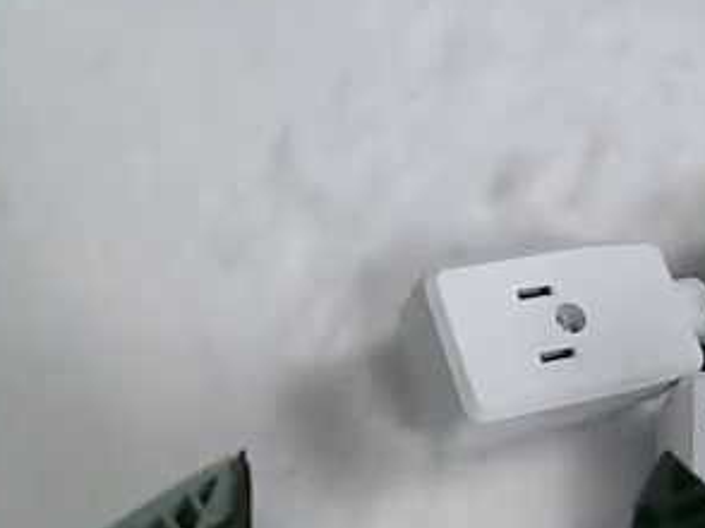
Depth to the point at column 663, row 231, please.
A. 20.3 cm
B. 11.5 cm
A
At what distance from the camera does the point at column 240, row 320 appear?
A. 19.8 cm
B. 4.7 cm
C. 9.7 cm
A
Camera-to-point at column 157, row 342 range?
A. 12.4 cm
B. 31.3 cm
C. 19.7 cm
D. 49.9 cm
C
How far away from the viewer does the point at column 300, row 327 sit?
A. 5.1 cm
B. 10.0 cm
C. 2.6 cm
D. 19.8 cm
D
